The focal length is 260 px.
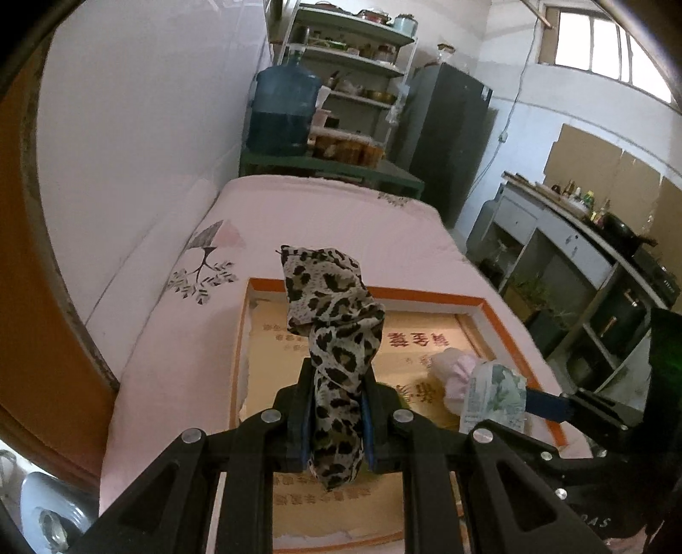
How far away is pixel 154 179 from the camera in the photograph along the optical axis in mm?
206

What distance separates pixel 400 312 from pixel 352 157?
3.044 feet

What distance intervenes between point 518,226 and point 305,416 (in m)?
1.566

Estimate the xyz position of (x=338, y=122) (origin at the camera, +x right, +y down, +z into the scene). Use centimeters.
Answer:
(0.3, -143.9, 179.4)

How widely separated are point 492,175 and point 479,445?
8.247ft

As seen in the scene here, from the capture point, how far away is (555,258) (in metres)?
1.167

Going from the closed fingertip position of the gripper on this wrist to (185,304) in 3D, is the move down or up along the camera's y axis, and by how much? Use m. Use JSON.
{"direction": "up", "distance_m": 0.028}

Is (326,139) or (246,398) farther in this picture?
(326,139)

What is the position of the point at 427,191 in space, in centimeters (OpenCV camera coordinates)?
(79.3, -94.0, 208.7)

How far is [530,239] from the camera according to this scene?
109.0 cm

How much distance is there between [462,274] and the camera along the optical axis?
43.7 centimetres

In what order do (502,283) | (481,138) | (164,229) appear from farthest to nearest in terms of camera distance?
(481,138) → (502,283) → (164,229)

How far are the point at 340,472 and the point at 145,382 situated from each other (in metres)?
0.181

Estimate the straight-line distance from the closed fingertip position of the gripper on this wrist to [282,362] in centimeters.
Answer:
9.8

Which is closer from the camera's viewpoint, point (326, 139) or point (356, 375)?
point (356, 375)

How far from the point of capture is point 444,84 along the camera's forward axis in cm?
141.2

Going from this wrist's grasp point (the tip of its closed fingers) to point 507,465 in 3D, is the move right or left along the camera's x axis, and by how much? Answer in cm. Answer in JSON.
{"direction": "right", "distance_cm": 4.6}

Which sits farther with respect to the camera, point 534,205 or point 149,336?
point 534,205

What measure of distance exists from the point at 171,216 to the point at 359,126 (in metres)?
2.223

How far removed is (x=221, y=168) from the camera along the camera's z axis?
0.553 metres

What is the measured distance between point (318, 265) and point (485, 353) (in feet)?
0.892

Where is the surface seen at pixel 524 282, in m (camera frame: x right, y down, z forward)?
(1.085, -0.087, 1.237)

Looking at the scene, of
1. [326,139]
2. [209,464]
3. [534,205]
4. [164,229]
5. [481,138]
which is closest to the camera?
[209,464]

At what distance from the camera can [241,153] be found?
862 millimetres

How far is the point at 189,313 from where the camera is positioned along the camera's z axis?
0.231 metres

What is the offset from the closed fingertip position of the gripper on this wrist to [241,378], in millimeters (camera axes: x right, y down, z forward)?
(-72, 26, 50)

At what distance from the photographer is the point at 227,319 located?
0.238 meters
